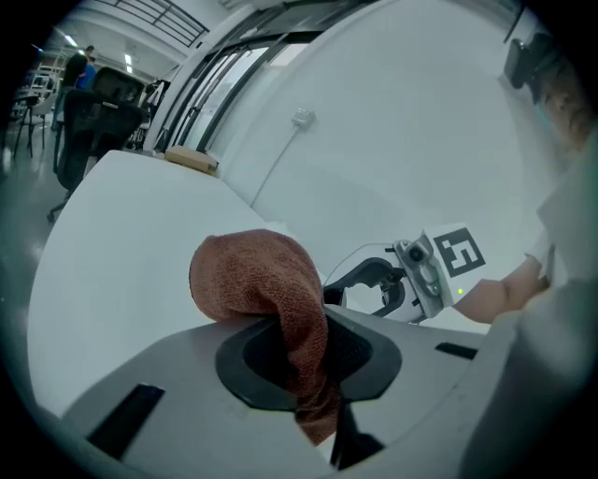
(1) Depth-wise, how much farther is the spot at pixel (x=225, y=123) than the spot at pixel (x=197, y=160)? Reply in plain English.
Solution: Around 61.3 centimetres deeper.
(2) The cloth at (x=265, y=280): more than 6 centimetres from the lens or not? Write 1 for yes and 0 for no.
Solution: 1
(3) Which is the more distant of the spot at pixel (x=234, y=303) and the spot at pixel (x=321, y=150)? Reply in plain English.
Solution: Probably the spot at pixel (x=321, y=150).
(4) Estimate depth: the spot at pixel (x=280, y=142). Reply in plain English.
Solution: The spot at pixel (x=280, y=142) sits about 63.3 centimetres away.
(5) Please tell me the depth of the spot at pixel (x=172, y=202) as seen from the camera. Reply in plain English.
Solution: It's about 30.0 centimetres away.
